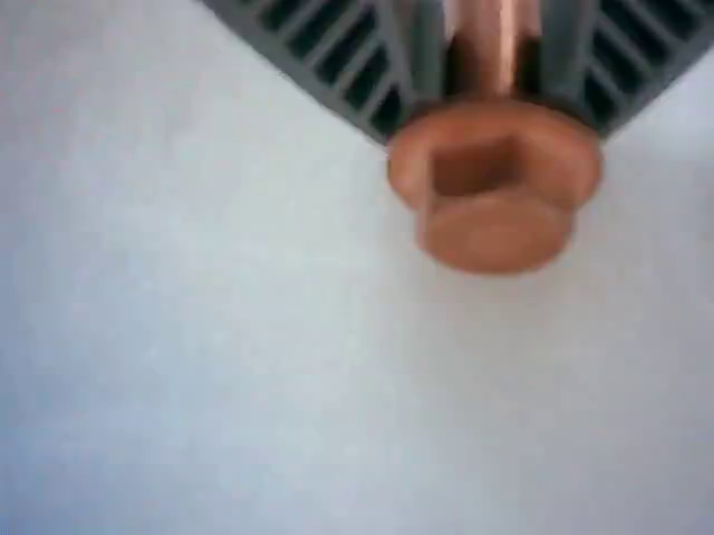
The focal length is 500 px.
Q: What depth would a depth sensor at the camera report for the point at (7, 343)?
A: 15.5 centimetres
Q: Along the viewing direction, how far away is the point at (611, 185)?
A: 12.6 centimetres
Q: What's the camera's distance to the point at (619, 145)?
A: 12.1 centimetres
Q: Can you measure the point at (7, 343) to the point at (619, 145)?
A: 18.1 centimetres
